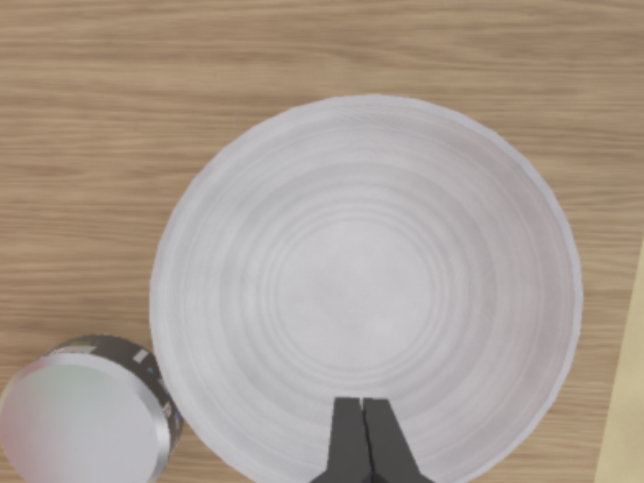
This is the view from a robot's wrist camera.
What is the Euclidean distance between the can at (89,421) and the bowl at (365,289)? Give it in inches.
5.8 in

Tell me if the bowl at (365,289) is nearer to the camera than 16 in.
Yes

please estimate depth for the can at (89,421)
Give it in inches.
8.2 in

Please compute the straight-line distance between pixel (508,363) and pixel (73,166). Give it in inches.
8.9 in

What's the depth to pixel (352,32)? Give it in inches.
8.7 in

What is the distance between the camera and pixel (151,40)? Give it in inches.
8.7 in

